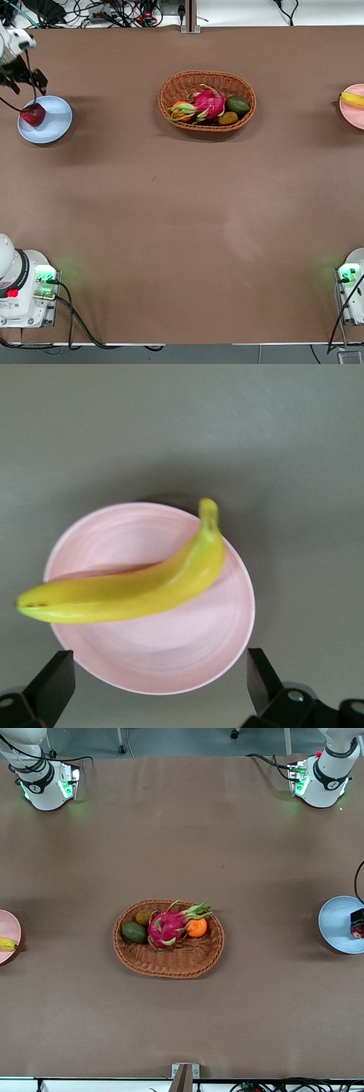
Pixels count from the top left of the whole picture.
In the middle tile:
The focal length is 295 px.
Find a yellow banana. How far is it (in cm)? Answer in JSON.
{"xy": [132, 588], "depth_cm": 25.7}
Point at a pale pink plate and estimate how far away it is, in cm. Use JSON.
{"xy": [163, 655], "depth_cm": 31.2}
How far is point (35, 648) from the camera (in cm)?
34.0
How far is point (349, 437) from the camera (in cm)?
23.9
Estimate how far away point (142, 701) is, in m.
0.344
